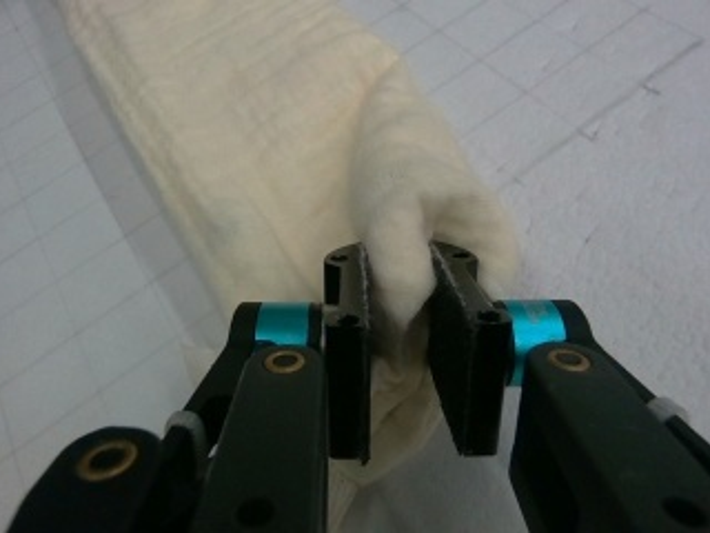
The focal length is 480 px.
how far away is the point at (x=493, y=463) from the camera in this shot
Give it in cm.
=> Roughly 9.7 cm
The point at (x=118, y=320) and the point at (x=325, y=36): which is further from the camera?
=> The point at (x=325, y=36)
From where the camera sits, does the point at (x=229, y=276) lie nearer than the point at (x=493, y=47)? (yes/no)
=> Yes
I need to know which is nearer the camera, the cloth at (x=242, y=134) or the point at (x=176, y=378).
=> The point at (x=176, y=378)
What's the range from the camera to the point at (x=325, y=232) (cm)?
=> Roughly 12.2 cm
